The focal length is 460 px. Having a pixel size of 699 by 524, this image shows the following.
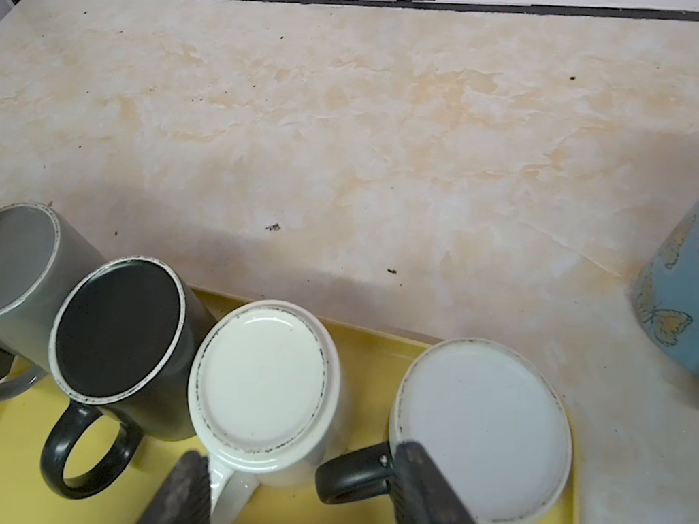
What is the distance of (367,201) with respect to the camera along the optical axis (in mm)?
384

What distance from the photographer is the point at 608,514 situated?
27.9 centimetres

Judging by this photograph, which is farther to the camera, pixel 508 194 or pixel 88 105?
pixel 88 105

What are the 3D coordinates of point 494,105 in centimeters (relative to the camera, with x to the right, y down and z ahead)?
(12.9, -13.6, 42.0)

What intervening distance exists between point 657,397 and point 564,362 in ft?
0.164

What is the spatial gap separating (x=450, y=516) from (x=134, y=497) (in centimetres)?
28.8

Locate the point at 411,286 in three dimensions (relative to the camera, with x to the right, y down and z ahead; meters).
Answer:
(0.043, 0.014, 0.347)

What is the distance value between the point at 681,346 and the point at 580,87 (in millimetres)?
229

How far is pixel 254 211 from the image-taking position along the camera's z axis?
1.280 ft

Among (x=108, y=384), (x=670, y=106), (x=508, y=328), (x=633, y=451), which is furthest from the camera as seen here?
(x=670, y=106)

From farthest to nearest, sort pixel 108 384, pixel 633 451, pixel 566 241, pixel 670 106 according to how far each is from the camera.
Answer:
1. pixel 670 106
2. pixel 566 241
3. pixel 633 451
4. pixel 108 384

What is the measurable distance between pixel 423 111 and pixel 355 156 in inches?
3.10

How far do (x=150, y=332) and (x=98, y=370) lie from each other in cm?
3.1

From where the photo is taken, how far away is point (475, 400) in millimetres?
207

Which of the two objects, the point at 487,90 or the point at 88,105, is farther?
the point at 88,105

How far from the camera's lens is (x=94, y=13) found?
56.4 cm

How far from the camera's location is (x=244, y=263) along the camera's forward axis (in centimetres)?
36.8

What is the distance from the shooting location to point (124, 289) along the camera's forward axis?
254 mm

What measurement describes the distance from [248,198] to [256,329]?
0.176 meters

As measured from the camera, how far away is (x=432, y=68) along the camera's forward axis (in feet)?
1.472

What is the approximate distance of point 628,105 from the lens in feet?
1.327

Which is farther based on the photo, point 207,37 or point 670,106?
point 207,37

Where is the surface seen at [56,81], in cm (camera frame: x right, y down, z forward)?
(-36.1, -20.8, 50.6)
